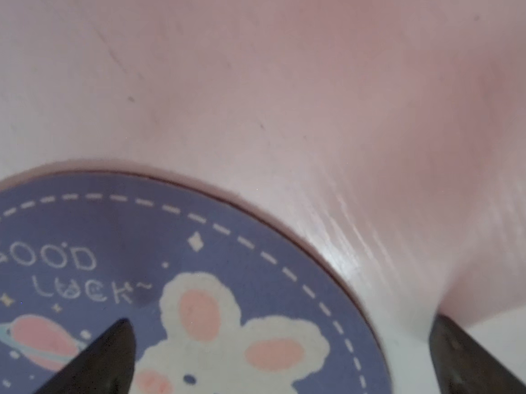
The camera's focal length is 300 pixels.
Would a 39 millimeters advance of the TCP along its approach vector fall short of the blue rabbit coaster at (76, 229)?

No

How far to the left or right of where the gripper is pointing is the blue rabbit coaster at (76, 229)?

72 millimeters left

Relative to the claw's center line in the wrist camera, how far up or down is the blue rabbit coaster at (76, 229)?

24 millimeters up

